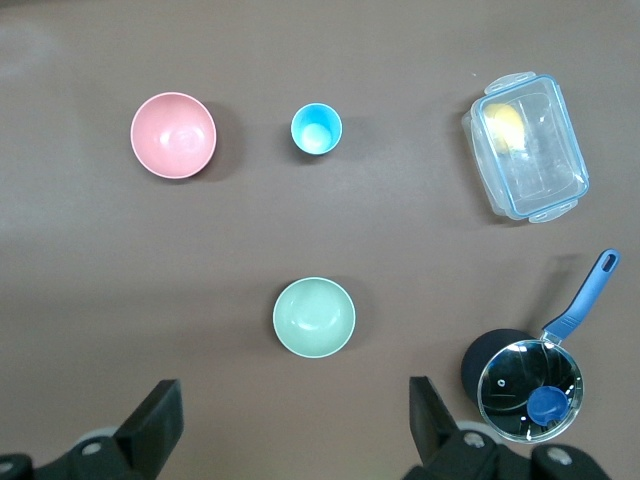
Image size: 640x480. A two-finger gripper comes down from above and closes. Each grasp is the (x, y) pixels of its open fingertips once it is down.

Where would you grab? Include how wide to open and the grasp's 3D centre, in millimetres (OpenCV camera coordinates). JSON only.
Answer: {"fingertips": [[289, 130], [343, 128]], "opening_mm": 90, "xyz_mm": [-10, -186, 642]}

